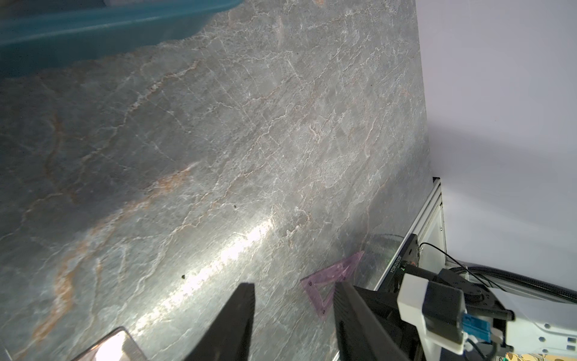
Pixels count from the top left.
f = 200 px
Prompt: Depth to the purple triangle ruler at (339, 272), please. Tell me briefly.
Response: The depth is 27.7 centimeters.

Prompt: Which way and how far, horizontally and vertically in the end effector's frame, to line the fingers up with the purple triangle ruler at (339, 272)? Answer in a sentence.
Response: Move the gripper 6.8 centimeters to the right and 14.5 centimeters down.

